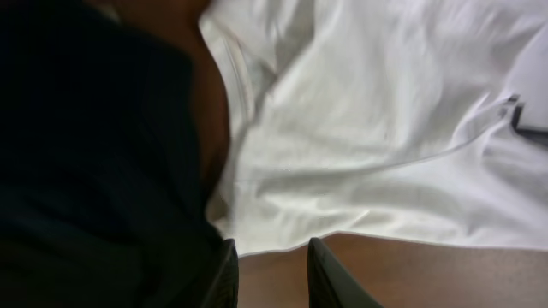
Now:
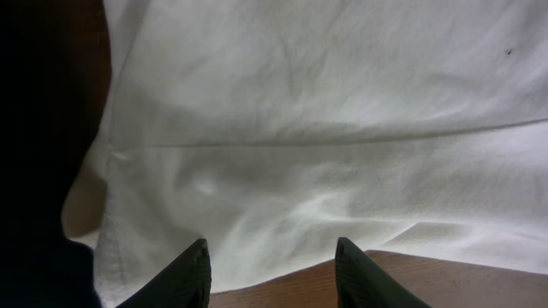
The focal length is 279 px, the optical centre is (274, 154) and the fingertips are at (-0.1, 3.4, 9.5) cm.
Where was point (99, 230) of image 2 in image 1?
[225, 219]
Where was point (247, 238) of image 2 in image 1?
[285, 221]
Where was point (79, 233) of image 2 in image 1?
[213, 219]
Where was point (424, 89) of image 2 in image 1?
[353, 153]
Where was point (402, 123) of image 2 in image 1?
[346, 166]
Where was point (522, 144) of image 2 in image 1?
[404, 173]
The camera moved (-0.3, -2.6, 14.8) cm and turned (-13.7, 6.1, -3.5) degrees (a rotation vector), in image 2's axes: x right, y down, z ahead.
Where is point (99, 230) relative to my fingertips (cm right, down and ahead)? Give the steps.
In image 1: (225, 219)
Lens distortion: small
Corrected for the turn = (225, 219) rotated by (13.7, -6.1, 3.5) degrees = (193, 148)
Shift in x = 193 - 99 = 94 px
Pixels from centre = 193 - 274 = -81 px
Depth = (focal length * move right - pixels from centre * move ahead) / shift = (279 * (-0.3) - (-81) * 14.8) / 94 = (-83.7 - (-1198.8)) / 94 = 1115.1 / 94 = 11.9 cm
Right of the camera = (x - centre x) * depth / focal length = (99 - 274) * 11.9 / 279 = -7.5 cm
Down from the camera = (y - centre y) * depth / focal length = (230 - 154) * 11.9 / 279 = 3.2 cm
Offset = (right, down, depth) - fingertips = (-7.5, 3.2, 11.9) - (-0.1, 3.4, 9.5) = (-7.4, -0.2, 2.4) cm
Would closing now pinch that exact spot? no
